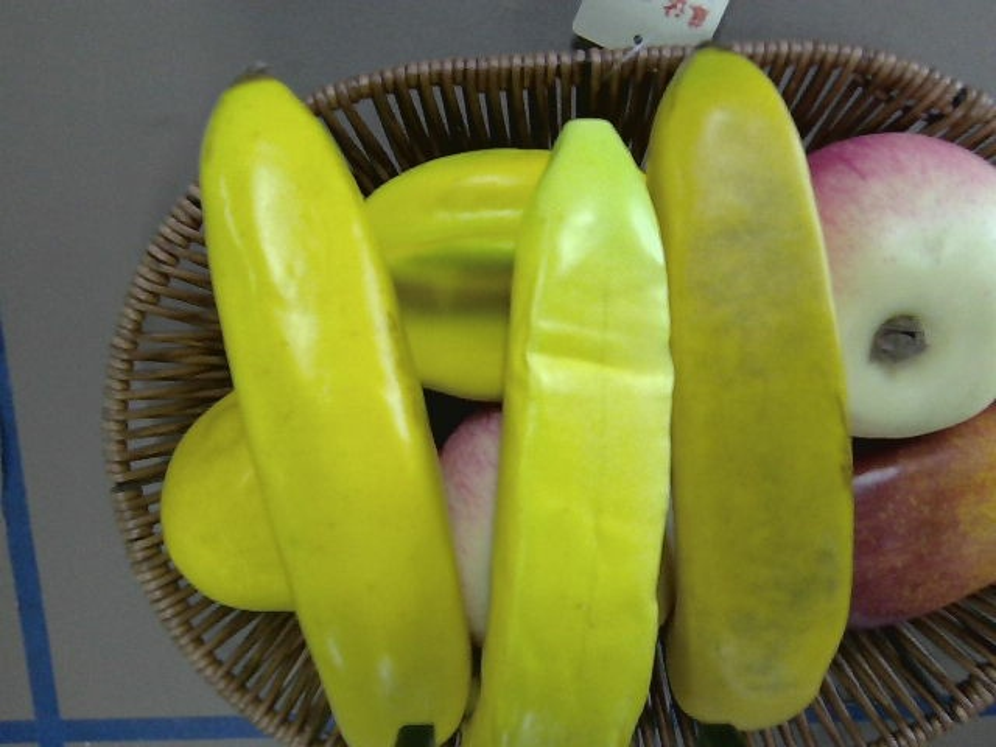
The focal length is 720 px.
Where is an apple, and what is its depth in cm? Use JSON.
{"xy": [904, 198], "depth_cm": 17.2}
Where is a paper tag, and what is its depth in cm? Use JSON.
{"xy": [613, 24], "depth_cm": 23.0}
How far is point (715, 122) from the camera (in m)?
0.156
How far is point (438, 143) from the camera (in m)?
0.215
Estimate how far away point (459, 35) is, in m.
0.239
